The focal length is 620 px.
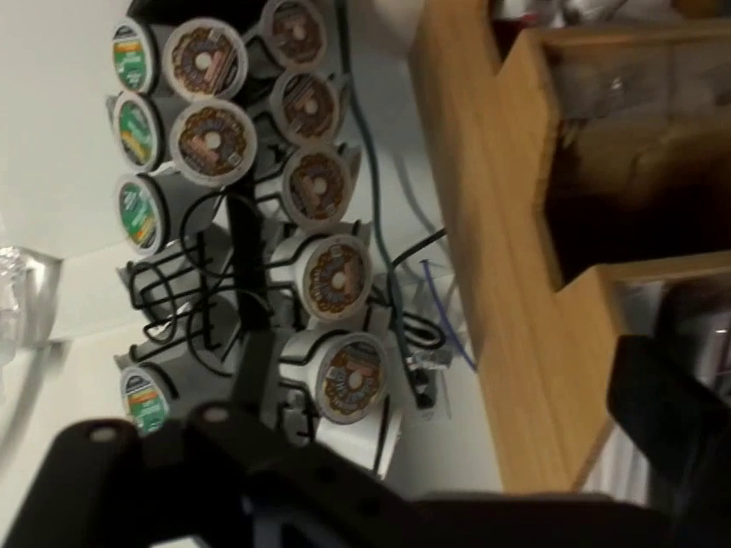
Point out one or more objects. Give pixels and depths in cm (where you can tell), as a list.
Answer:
- clear bottle (2, 312)
- wooden shelf (516, 337): 39.0 cm
- stand (247, 251)

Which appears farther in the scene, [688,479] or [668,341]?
[668,341]

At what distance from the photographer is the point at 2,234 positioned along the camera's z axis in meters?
0.710

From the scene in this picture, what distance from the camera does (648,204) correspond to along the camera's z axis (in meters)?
0.444

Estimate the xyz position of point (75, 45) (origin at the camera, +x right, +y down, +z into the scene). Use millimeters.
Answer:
(-219, -173, 463)

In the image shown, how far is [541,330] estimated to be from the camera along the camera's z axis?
14.00 inches

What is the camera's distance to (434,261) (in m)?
1.027

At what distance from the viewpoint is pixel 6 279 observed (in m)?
0.754

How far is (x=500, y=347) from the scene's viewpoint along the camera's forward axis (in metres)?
0.416

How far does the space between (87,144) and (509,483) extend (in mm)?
468

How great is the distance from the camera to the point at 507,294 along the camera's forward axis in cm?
39.5

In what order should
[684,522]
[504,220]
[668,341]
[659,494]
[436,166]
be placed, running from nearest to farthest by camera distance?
[684,522]
[659,494]
[668,341]
[504,220]
[436,166]

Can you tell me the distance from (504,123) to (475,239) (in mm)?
91

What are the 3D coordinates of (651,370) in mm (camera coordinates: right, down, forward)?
(64, 22, 144)

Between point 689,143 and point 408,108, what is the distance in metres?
0.279

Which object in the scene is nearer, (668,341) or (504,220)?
(668,341)

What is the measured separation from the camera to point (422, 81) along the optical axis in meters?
0.506

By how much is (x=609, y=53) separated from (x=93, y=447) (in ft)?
1.131
